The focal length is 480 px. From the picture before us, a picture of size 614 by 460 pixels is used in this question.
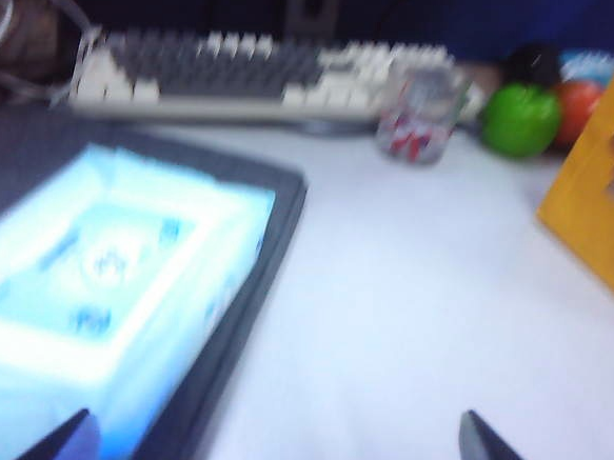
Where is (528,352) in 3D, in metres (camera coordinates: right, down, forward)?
(0.139, 0.077, 0.299)

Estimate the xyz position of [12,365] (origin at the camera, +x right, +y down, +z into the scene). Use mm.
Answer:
(-104, 48, 173)

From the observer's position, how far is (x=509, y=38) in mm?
703

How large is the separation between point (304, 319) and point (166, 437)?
11.2 centimetres

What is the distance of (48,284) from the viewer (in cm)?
20.6

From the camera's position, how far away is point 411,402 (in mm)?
259

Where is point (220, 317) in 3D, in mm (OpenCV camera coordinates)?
(-42, 43, 235)

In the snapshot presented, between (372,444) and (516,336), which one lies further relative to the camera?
(516,336)

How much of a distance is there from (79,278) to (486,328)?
0.241 metres

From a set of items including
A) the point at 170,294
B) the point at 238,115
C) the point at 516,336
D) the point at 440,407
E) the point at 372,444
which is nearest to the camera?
the point at 170,294

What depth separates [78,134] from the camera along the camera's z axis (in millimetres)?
388

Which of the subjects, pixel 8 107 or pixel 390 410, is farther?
pixel 8 107

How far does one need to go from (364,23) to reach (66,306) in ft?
1.845

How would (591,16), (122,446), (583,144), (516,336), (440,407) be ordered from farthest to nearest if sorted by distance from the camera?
(591,16)
(583,144)
(516,336)
(440,407)
(122,446)

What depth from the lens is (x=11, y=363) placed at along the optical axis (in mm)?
174

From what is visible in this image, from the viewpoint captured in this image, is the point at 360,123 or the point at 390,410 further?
the point at 360,123

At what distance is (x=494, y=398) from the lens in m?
0.267

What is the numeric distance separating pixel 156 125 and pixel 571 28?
637 millimetres

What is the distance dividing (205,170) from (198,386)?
0.193 m

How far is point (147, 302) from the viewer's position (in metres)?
0.204

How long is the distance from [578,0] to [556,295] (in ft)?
1.837

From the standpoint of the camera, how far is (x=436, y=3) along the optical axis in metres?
0.642

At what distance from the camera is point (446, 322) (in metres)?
0.311
